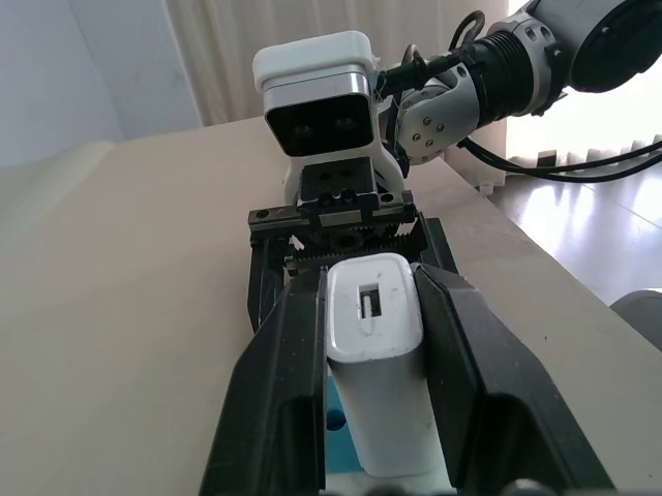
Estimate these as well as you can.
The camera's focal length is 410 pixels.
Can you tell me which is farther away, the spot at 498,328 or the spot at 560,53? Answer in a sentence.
Of the spot at 498,328 and the spot at 560,53, the one with the larger depth is the spot at 560,53.

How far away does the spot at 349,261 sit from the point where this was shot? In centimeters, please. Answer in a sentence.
The z-distance from the camera to the spot at 349,261 is 10.9 cm.

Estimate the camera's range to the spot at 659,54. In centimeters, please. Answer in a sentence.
The camera depth at the spot at 659,54 is 24.6 cm.

